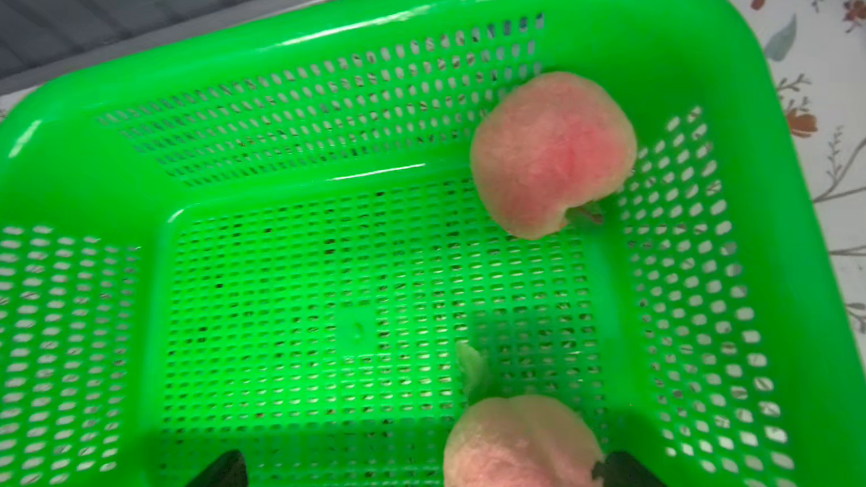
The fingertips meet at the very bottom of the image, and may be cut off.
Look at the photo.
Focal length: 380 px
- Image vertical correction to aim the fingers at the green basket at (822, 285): up
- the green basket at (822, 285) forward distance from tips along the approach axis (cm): 4.0
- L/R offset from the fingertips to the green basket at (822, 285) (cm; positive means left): -12.1
